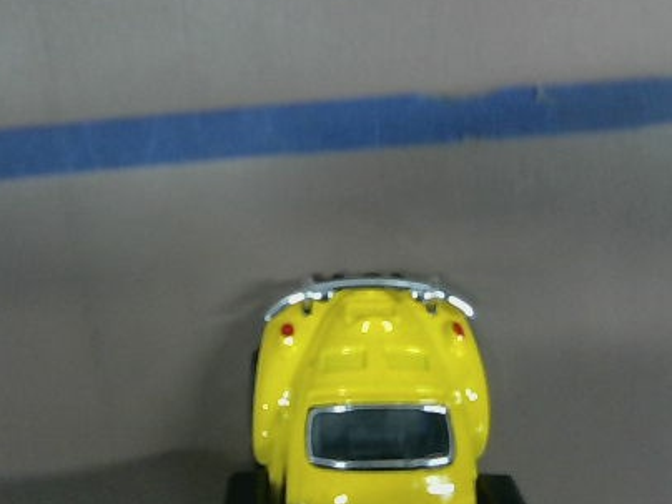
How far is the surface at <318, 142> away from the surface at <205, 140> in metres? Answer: Somewhere around 0.023 m.
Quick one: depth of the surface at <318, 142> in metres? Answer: The camera is 0.158 m from the surface at <318, 142>.
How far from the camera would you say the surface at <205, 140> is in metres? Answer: The depth is 0.156 m.
